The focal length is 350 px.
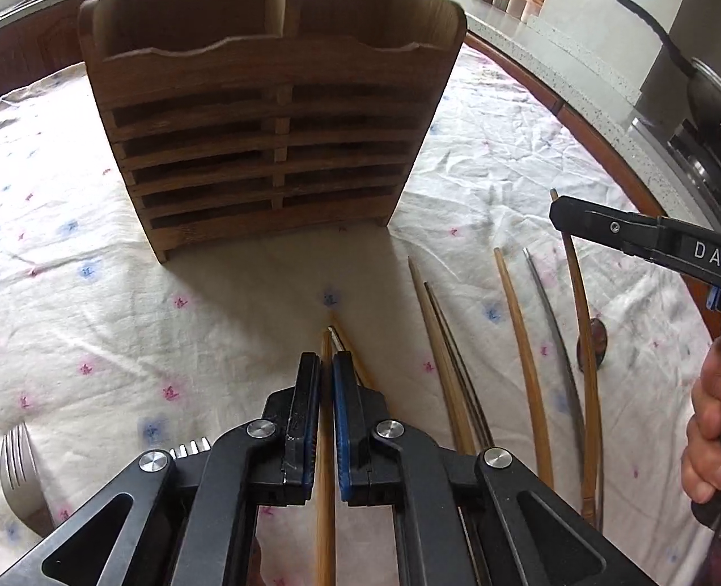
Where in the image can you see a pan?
(702, 89)

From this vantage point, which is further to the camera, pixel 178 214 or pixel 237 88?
pixel 178 214

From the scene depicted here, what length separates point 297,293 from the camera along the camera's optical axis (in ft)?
0.583

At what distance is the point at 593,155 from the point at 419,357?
0.436 meters

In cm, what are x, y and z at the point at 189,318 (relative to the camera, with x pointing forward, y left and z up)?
(15.6, 8.3, -1.3)

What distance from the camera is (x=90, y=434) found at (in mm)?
114

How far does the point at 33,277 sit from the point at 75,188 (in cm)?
7.5

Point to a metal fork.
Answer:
(19, 475)

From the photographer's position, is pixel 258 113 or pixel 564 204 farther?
pixel 564 204

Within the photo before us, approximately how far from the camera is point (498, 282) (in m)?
0.213

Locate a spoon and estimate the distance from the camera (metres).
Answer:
(601, 344), 0.191 metres

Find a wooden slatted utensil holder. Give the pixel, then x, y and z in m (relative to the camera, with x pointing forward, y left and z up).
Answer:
(271, 129), at (0.128, 0.035, 0.067)

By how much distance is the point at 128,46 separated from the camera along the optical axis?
3.43 inches

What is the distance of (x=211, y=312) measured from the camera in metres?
0.161

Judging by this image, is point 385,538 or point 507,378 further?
point 507,378

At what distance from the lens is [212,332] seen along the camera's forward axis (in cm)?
15.6

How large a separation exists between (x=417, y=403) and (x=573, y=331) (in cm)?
13.1

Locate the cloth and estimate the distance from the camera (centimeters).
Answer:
[28,270], 13.8 centimeters

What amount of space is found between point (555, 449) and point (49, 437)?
0.866 feet

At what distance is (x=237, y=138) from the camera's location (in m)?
0.124

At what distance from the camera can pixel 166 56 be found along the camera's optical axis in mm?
82

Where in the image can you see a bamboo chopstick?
(325, 526)

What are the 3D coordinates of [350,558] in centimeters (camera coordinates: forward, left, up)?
(11.9, 0.1, -11.4)
